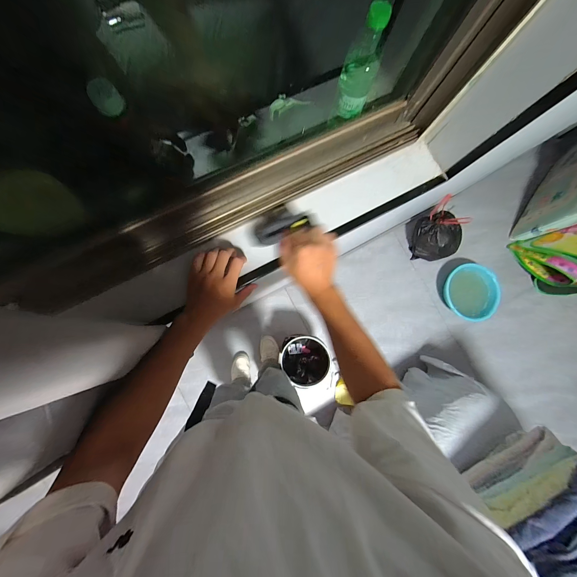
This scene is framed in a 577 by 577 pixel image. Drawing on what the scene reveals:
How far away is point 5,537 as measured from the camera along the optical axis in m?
0.219

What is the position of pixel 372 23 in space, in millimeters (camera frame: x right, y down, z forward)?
(123, -388, 357)

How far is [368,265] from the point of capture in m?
1.631

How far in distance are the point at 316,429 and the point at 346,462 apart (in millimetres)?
76

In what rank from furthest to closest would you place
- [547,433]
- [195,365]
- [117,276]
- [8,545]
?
[195,365]
[547,433]
[117,276]
[8,545]

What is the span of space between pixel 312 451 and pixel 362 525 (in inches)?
3.67

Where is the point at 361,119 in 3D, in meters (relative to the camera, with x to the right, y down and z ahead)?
(0.143, -0.332, 0.479)

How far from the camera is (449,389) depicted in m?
1.188

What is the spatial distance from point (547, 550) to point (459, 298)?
1.199 m

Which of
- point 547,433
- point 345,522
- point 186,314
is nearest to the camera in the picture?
point 345,522

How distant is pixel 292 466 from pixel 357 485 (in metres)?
0.068

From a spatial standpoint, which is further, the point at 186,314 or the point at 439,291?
the point at 439,291

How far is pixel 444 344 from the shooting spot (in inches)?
63.70

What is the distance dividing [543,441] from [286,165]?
4.611ft

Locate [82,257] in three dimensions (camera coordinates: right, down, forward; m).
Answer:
(-0.355, -0.053, 0.420)

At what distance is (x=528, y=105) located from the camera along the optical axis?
0.379 m

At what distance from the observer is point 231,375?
4.492 ft

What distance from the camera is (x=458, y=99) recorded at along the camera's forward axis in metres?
0.457

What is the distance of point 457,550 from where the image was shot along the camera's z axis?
167 millimetres

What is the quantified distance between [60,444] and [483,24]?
2.604 ft

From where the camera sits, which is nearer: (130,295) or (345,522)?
(345,522)

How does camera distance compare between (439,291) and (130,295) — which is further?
(439,291)

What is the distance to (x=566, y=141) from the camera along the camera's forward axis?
6.032 ft
